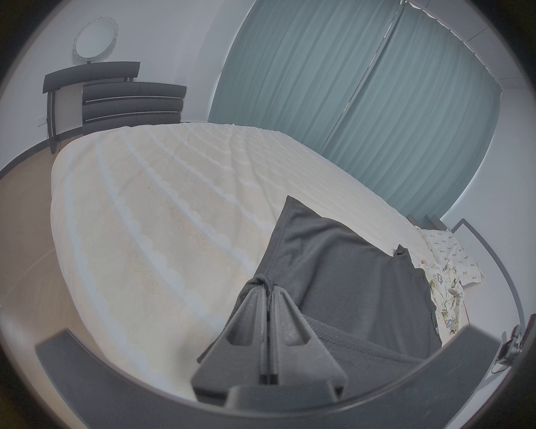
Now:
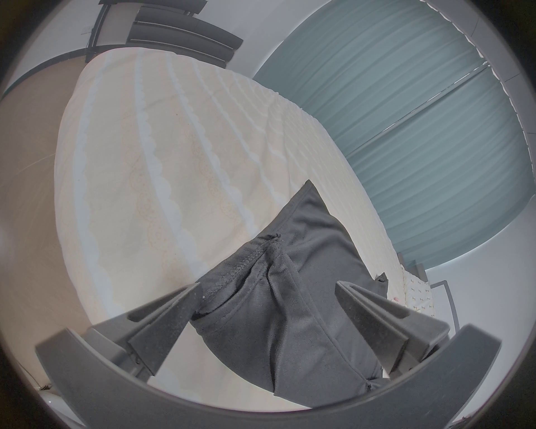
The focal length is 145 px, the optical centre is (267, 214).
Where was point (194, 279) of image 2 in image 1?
[214, 329]
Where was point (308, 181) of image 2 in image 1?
[288, 197]
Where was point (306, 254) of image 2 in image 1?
[310, 266]
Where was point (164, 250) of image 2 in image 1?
[178, 314]
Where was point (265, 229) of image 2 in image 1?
[261, 261]
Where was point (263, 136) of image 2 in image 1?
[232, 173]
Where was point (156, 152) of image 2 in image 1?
[142, 231]
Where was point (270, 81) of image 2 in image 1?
[225, 114]
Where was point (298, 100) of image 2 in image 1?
[256, 120]
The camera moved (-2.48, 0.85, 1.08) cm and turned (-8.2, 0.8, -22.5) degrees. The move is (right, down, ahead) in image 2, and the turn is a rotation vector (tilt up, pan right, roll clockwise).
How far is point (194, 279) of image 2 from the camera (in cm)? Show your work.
In image 1: (214, 329)
Lens distortion: too large to triangulate
Depth by eye ≈ 10.9 cm
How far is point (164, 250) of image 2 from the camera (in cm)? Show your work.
In image 1: (178, 314)
Lens distortion: too large to triangulate
Depth by eye ≈ 10.2 cm
